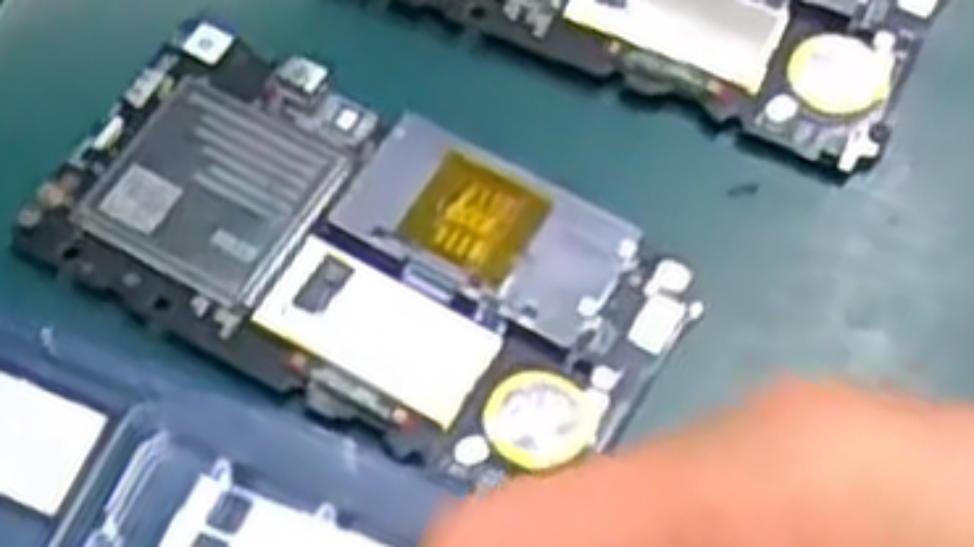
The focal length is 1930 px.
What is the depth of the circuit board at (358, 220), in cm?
38.5
